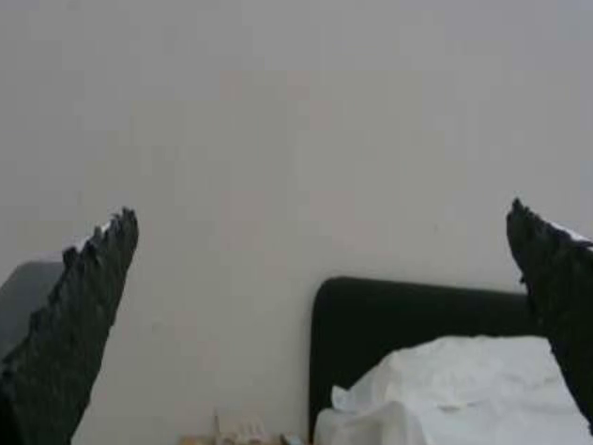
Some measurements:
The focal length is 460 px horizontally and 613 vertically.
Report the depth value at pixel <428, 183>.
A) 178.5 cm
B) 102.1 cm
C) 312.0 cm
A
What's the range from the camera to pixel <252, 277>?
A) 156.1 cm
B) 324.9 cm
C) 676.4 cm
A
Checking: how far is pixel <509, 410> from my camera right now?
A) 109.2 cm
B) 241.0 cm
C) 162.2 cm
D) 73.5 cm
A
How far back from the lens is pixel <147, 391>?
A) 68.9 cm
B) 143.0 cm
B
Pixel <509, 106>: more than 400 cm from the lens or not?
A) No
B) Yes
A
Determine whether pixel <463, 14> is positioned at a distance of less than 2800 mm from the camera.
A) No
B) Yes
B
